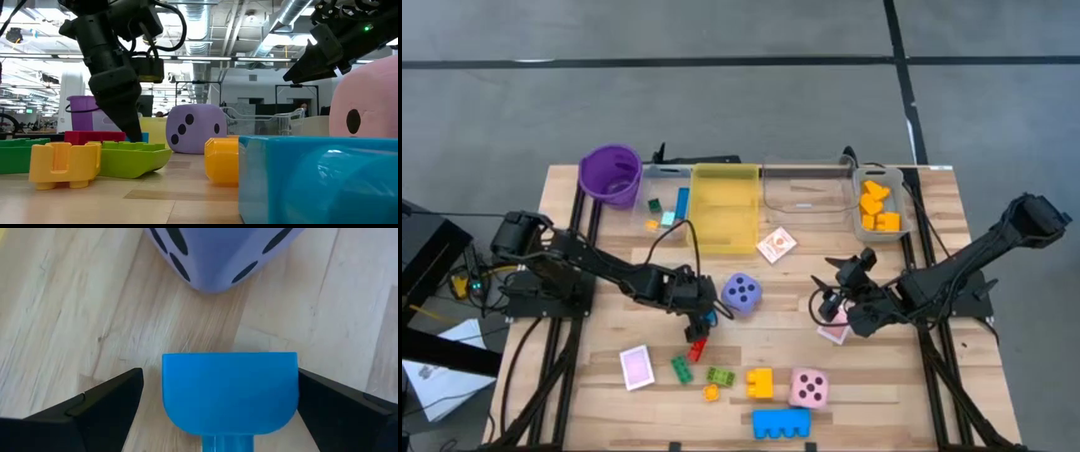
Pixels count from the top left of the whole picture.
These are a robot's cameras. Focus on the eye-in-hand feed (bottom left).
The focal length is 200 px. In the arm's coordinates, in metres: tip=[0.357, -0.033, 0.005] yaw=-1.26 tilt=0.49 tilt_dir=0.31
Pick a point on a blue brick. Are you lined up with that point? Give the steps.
Blue brick: at (228, 391)
Where the gripper would land: (219, 377)
Offset right in the picture ≈ 0.003 m
Offset up in the picture ≈ -0.005 m
Picture right, in the arm's axes = (cos(yaw), sin(yaw)) = (cos(-1.26), sin(-1.26)) = (0.306, -0.952)
Picture up, in the arm's axes = (-sin(yaw), cos(yaw)) = (0.952, 0.306)
Move = offset right * picture right + offset up * picture up = 0.003 * (0.306, -0.952) + (-0.005) * (0.952, 0.306) = (-0.004, -0.004) m
Target = tip + move = (0.357, -0.033) + (-0.004, -0.004) = (0.353, -0.037) m
Distance to move = sqrt((-0.004)^2 + (-0.004)^2) = 0.006 m
Lined up (within 0.02 m)? 0.006 < 0.02, so yes
